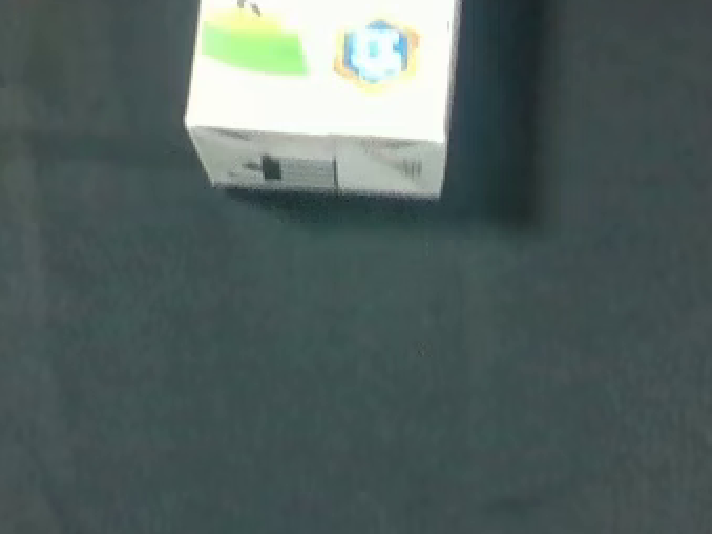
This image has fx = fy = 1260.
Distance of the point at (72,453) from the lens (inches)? 13.0
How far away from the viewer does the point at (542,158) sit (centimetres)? 34.7
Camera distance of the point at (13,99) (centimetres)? 36.7
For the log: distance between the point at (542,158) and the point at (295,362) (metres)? 0.087
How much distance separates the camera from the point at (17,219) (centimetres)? 35.4
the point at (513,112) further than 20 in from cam no
